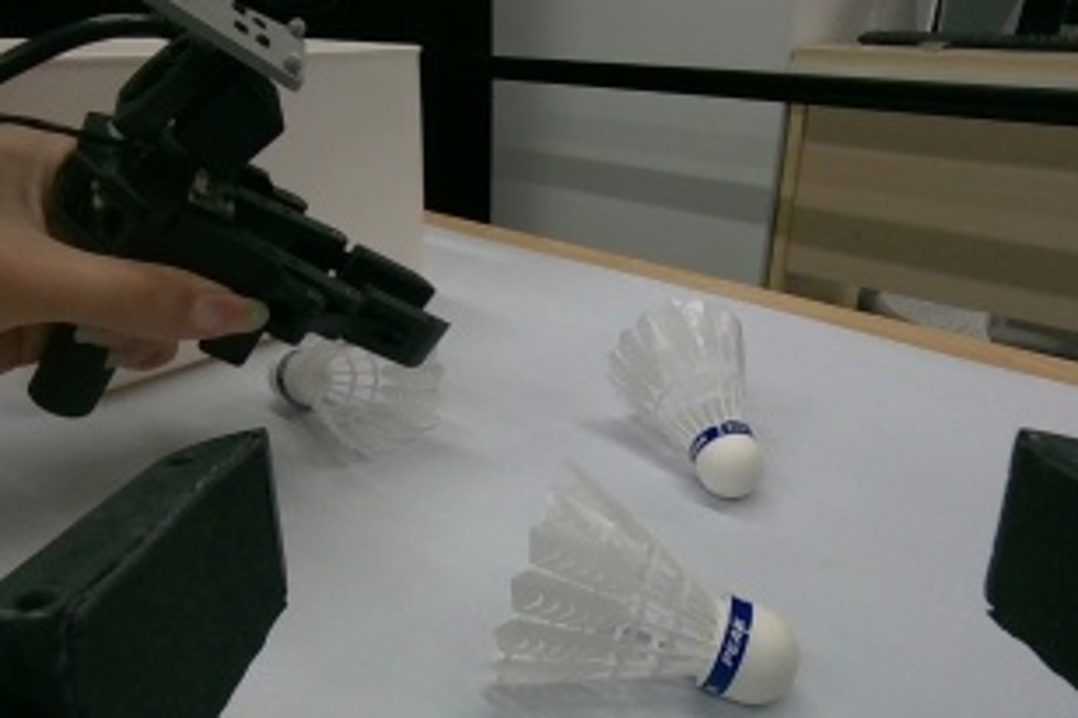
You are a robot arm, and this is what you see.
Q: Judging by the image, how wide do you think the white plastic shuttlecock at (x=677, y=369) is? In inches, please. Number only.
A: 2
